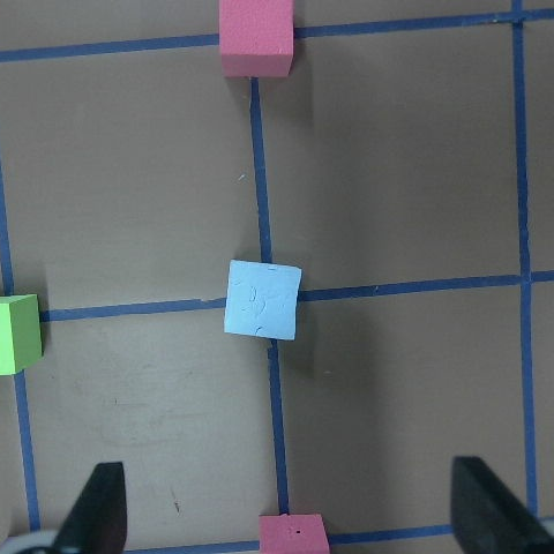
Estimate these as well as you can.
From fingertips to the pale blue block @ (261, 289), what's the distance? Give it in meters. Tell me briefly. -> The separation between the fingertips and the pale blue block @ (261, 289) measures 0.300 m.
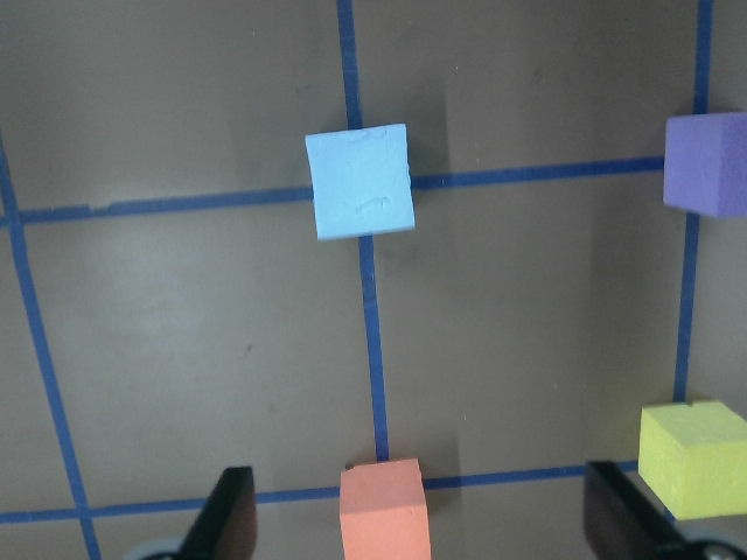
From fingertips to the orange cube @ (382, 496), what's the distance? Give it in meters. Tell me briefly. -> The separation between the fingertips and the orange cube @ (382, 496) measures 0.234 m.
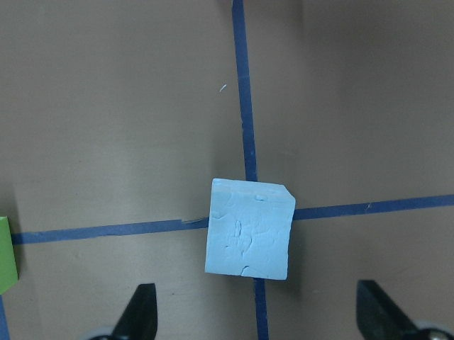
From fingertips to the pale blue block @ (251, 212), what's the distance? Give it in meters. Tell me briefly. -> The separation between the fingertips and the pale blue block @ (251, 212) measures 0.079 m.
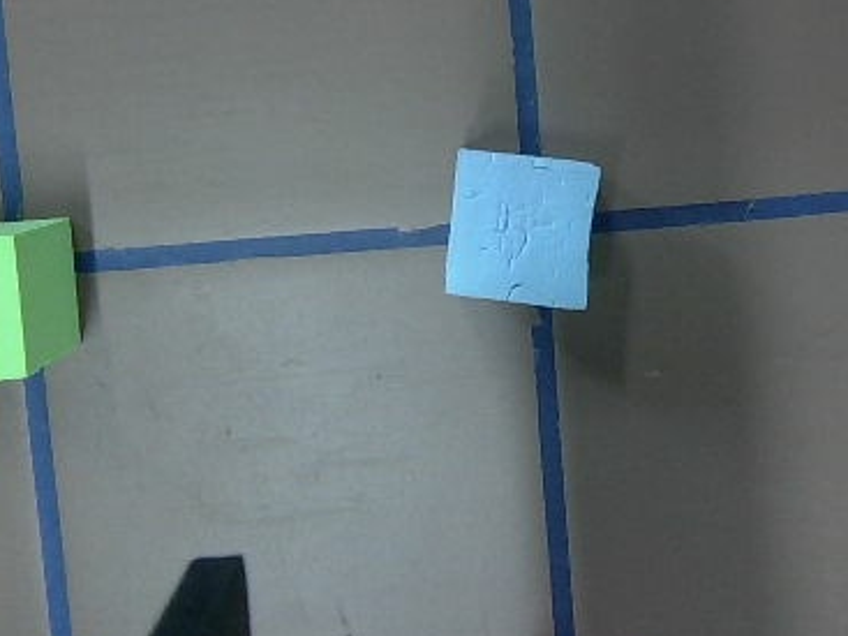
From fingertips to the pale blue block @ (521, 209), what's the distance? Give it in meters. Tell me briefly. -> The separation between the fingertips and the pale blue block @ (521, 209) measures 0.299 m.
